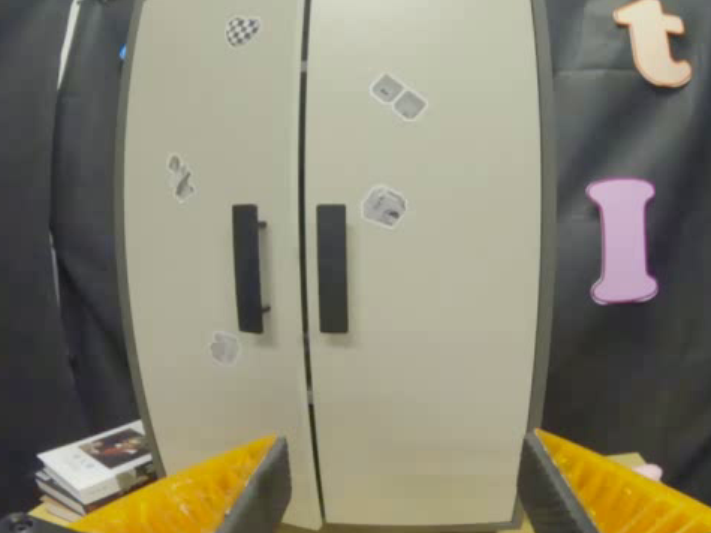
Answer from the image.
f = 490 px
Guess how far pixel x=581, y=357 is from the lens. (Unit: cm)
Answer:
100.4
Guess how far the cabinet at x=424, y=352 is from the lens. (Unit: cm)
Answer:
49.7
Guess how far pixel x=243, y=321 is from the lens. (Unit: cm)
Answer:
47.6
